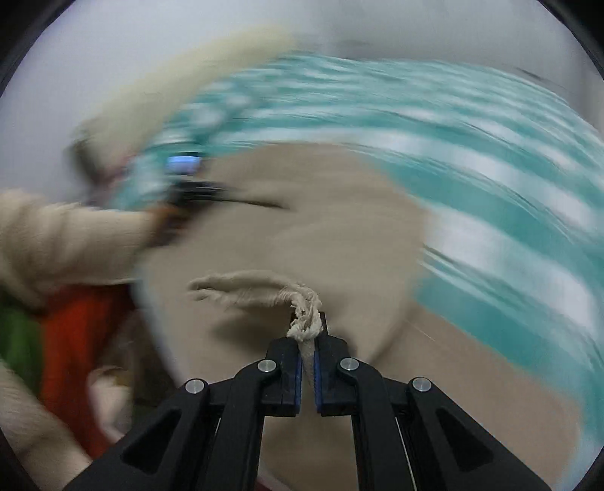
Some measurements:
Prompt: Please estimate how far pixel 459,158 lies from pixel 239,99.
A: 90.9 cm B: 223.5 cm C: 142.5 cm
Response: A: 90.9 cm

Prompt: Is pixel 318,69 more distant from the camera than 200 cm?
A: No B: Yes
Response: A: No

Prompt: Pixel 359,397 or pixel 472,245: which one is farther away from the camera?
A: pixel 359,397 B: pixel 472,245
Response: B: pixel 472,245

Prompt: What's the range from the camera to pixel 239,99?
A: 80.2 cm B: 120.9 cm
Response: A: 80.2 cm

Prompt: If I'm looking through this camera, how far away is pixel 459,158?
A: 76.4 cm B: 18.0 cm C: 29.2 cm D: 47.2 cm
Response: C: 29.2 cm

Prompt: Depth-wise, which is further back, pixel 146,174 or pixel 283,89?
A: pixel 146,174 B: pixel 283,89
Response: B: pixel 283,89

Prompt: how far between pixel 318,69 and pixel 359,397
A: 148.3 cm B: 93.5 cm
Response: A: 148.3 cm

